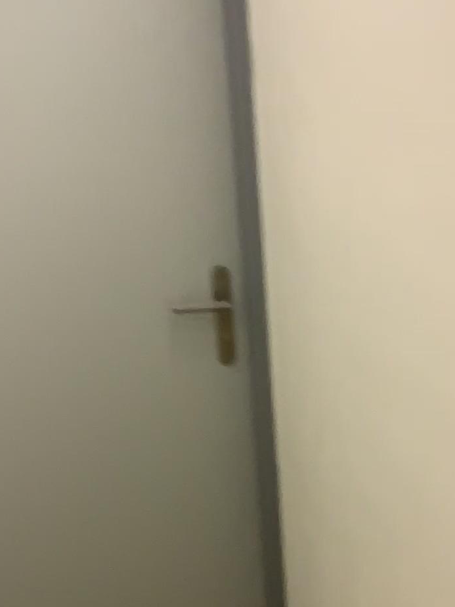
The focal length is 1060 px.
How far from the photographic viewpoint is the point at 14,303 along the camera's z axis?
2.32 m

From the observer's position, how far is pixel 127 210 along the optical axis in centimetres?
233

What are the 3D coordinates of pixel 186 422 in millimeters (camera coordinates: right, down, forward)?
(-95, 276, 2448)

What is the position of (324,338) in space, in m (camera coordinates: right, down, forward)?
(0.17, 0.06, 1.87)

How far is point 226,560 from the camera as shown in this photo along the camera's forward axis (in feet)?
8.30

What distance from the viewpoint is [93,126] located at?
2.28 m

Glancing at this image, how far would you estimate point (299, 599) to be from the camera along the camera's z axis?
7.56ft

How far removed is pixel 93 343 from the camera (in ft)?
7.78

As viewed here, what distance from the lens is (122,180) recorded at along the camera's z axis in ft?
7.60

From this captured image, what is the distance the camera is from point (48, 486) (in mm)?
2416

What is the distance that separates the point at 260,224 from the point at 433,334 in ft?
3.08

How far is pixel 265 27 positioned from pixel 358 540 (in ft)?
3.19

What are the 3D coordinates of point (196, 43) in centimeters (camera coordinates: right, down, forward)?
(-7, -55, 230)

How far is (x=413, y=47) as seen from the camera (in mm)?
1288
